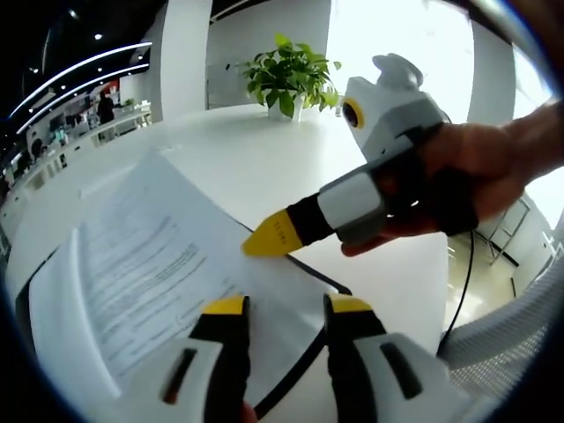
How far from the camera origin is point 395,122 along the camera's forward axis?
0.088 meters

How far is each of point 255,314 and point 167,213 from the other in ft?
0.507

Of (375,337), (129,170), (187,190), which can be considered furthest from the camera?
(129,170)

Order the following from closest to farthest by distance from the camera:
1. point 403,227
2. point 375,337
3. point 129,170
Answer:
1. point 375,337
2. point 403,227
3. point 129,170

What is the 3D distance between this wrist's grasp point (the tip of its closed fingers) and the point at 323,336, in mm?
39

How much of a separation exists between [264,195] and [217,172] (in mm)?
104

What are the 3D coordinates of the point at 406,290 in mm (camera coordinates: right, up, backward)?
(116, -75, -138)

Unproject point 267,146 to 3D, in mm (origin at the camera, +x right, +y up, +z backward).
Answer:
(-39, 144, -393)

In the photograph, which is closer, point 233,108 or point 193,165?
point 193,165

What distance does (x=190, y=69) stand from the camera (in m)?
1.792

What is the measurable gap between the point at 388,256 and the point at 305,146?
319 millimetres

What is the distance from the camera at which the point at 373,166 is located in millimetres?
82

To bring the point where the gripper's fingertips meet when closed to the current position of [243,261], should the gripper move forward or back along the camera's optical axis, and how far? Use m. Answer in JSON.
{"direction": "forward", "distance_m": 0.033}

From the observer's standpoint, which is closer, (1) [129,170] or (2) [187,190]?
(2) [187,190]

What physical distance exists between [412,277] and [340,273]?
3.26 inches

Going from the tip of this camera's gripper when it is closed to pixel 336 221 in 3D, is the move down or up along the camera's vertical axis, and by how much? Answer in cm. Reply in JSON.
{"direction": "up", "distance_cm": 5.3}

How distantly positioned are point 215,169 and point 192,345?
0.282 metres

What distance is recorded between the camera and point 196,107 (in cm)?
226.6

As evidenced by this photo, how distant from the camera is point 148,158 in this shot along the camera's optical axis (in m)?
0.338

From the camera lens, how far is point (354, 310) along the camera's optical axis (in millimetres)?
81

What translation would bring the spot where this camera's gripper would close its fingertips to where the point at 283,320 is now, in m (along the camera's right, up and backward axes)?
(-0.005, -0.015, 0.006)

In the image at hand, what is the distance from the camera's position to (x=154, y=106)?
1886mm

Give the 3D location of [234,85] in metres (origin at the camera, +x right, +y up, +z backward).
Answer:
(-0.813, 2.058, -2.432)

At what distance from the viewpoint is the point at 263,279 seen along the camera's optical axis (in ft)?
0.443

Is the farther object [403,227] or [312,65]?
[312,65]

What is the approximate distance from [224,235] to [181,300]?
0.248ft

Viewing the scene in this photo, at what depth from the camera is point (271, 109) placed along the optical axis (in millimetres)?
633
